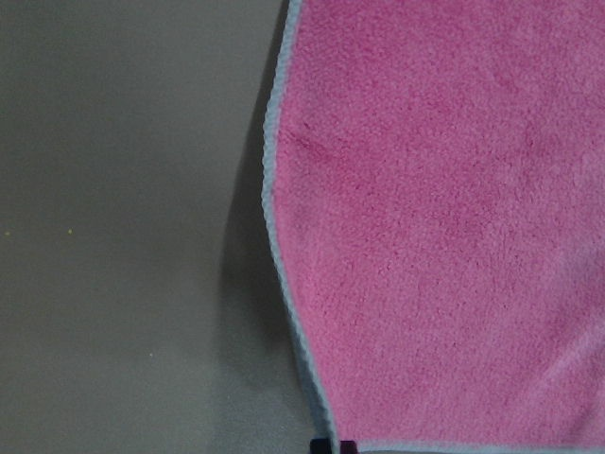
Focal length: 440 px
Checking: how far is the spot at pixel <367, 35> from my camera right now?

Looks like 17.6 centimeters.

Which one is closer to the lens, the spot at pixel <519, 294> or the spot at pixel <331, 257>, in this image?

That's the spot at pixel <331, 257>.

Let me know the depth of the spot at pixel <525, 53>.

Around 19.8 centimeters.

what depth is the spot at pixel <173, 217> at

Its depth is about 16.9 centimeters.

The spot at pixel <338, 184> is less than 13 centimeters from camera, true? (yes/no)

no

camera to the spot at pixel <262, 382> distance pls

It's about 18.9 centimeters away.

